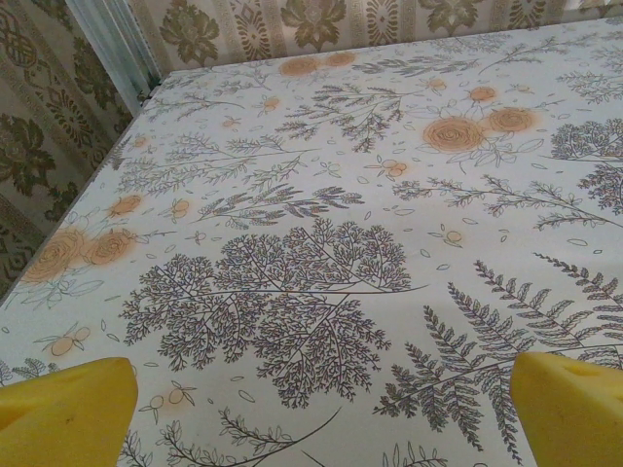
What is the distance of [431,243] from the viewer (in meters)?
0.203

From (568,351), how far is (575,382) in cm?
10.2

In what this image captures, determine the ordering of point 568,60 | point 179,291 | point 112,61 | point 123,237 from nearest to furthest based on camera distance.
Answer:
point 179,291, point 123,237, point 568,60, point 112,61

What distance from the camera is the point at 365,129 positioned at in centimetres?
28.1

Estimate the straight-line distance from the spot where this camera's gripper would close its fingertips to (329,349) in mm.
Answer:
82

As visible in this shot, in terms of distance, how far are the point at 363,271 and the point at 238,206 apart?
9.8 cm

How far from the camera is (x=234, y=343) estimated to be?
0.602ft

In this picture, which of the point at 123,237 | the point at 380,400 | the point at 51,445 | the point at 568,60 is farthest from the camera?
the point at 568,60

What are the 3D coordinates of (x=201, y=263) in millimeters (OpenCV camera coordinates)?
(-67, 17, 222)

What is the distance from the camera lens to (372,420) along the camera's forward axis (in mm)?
151

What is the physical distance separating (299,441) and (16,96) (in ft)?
1.168

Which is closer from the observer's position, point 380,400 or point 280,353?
point 380,400

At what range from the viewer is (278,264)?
0.693ft

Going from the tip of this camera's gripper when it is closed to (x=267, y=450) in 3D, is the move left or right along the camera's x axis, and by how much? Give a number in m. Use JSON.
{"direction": "left", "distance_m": 0.021}

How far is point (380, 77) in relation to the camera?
12.97 inches

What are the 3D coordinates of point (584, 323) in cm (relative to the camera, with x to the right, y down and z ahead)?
(11.6, 3.9, 16.2)

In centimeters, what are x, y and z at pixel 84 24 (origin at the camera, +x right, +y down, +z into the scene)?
(-23.5, -21.4, 38.3)

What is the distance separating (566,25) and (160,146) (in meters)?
0.372

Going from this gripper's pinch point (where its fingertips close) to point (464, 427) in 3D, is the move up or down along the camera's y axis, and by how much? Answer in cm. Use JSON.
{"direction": "down", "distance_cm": 4.0}

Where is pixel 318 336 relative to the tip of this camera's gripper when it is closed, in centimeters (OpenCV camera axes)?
(0.0, 1.4, 8.5)

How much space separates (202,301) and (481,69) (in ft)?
0.932

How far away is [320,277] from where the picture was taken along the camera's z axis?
7.89 inches

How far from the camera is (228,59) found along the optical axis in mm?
443

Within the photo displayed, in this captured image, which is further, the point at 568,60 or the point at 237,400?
the point at 568,60

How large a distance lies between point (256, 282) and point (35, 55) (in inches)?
12.34

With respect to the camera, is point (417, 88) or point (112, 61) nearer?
point (417, 88)

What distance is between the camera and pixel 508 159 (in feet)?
0.775
